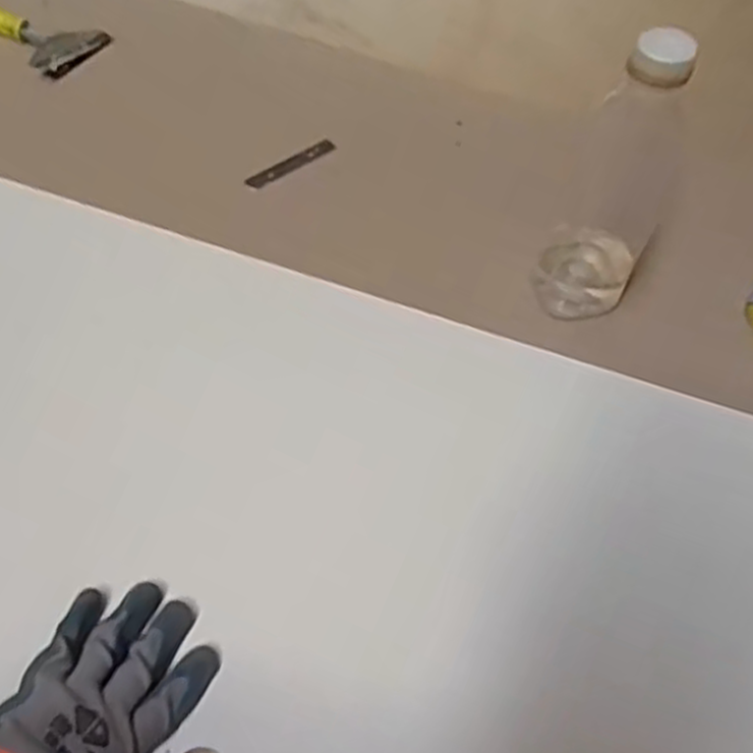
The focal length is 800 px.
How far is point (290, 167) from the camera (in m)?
0.77
